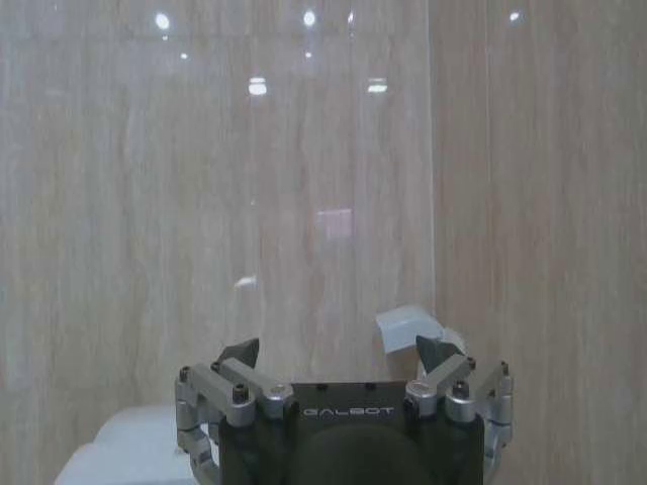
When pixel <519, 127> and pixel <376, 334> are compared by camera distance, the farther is pixel <376, 334>.
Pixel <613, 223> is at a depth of 30.5 cm.
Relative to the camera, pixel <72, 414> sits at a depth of 70.3 cm.
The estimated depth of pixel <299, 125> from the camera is 74.3 cm.
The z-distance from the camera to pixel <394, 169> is 73.9 cm.
